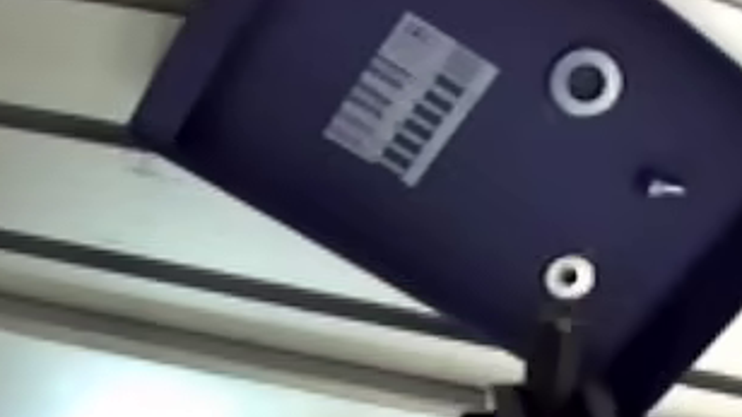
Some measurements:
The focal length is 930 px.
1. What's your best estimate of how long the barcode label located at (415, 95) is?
Roughly 2.0 in.
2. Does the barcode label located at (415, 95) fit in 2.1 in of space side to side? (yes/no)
Yes.
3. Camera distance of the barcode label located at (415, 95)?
Roughly 11.6 in.
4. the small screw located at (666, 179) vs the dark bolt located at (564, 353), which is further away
The small screw.
